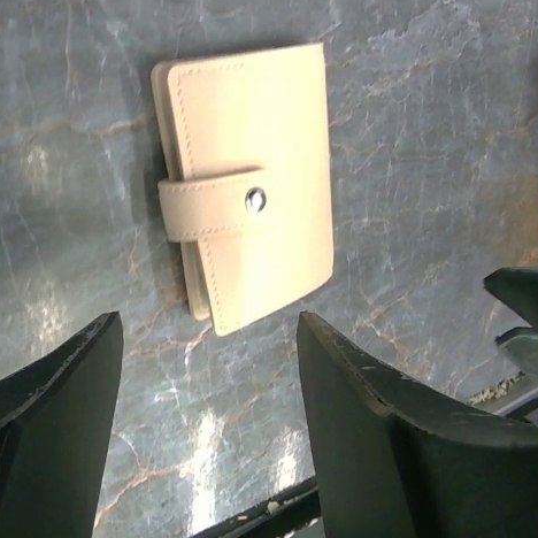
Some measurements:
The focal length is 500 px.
How far in front of the tool tip does the tan card holder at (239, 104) sit along the tool axis, ignoring sideways offset? Roughly is fine. Answer: I'd say 8 cm.
Checking alignment with the tan card holder: does the arm go left or right? Answer: Right!
